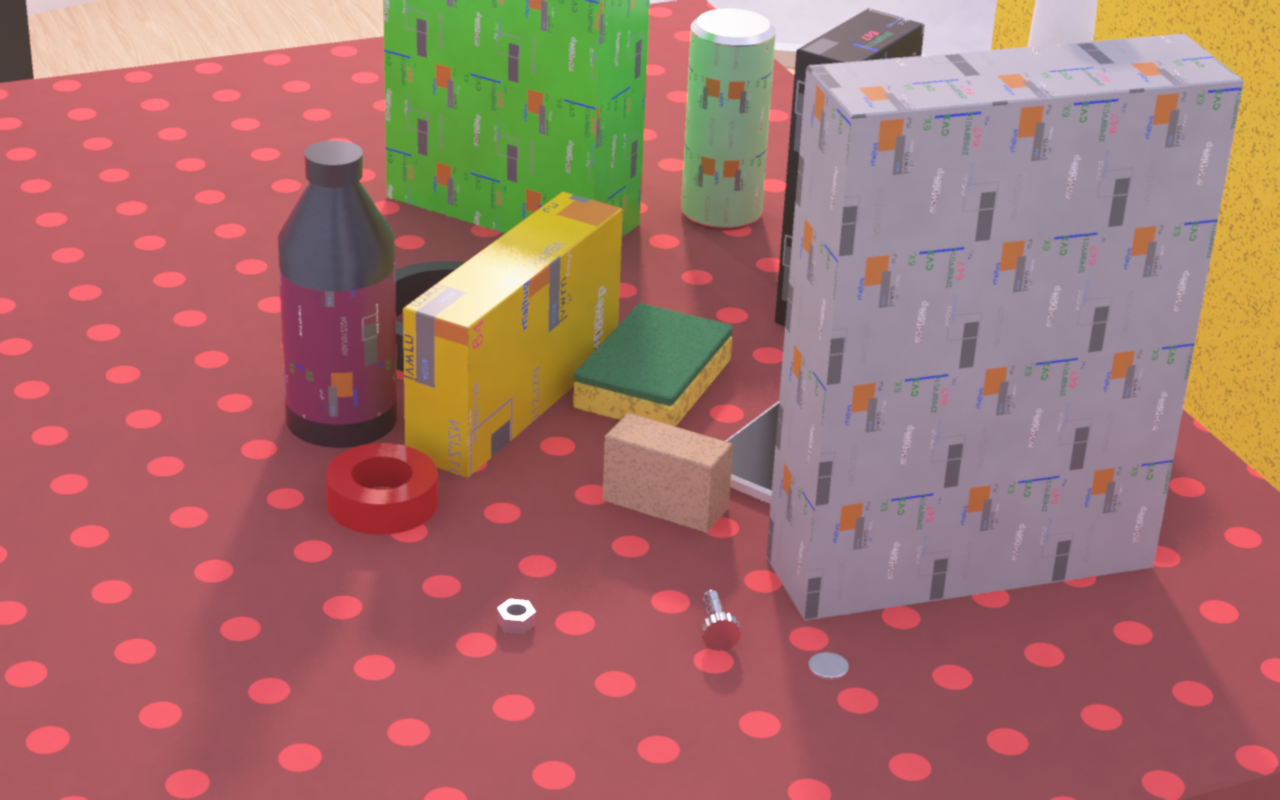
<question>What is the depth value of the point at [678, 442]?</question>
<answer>Roughly 1.218m from the viewpoint.</answer>
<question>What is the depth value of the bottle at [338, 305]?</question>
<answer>Roughly 1.232m from the viewpoint.</answer>
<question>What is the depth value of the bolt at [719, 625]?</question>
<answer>Roughly 1.127m from the viewpoint.</answer>
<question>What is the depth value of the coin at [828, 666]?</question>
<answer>Roughly 1.125m from the viewpoint.</answer>
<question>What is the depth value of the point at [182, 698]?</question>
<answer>Roughly 1.088m from the viewpoint.</answer>
